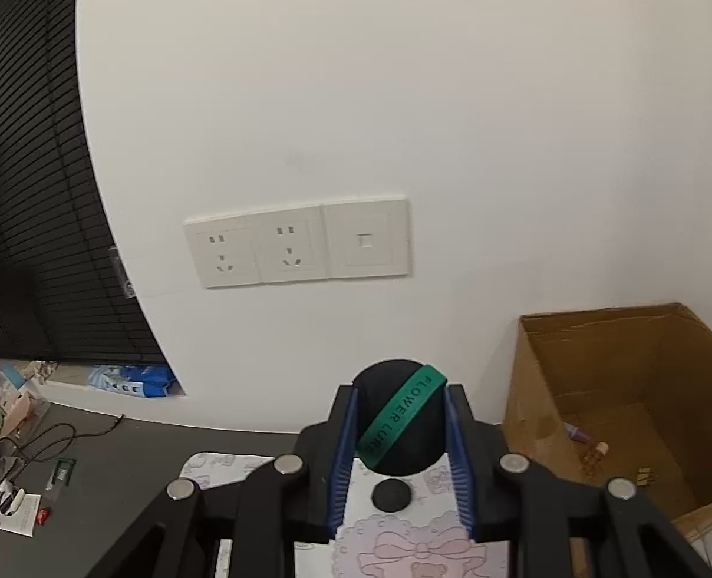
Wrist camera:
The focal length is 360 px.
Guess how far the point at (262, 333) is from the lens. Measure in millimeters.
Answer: 450 mm
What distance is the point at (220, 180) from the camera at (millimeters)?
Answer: 351 mm
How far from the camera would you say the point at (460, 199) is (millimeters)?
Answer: 339 mm
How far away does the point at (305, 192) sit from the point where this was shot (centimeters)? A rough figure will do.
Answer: 35 cm
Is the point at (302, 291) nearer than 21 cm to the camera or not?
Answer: nope
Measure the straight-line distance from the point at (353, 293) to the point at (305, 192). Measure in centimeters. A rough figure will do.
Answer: 13 cm
